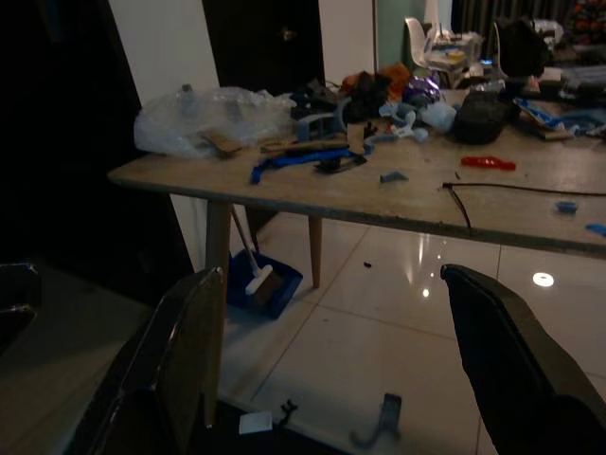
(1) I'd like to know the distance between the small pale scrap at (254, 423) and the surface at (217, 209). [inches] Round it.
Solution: 23 inches.
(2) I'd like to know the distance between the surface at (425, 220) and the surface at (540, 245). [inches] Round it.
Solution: 4 inches.
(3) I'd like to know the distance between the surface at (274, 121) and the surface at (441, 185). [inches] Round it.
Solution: 14 inches.
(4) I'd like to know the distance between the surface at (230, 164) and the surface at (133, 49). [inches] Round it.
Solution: 24 inches.
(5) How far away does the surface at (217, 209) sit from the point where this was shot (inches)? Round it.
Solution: 28 inches.
